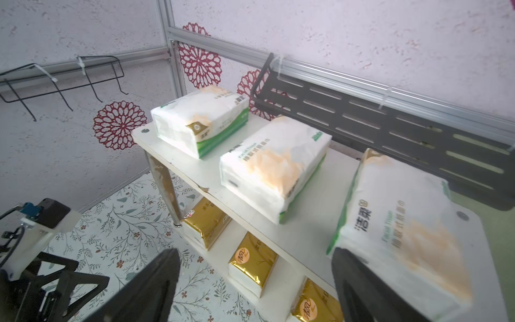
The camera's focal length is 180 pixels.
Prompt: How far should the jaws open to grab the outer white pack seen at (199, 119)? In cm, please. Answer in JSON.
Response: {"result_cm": 9.3}

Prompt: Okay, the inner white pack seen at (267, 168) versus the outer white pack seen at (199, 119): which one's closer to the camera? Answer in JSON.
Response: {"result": "inner white pack"}

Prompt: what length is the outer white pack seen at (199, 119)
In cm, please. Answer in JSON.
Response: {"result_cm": 15.6}

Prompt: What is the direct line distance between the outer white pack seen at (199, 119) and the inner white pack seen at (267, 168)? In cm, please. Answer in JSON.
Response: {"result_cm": 12.5}

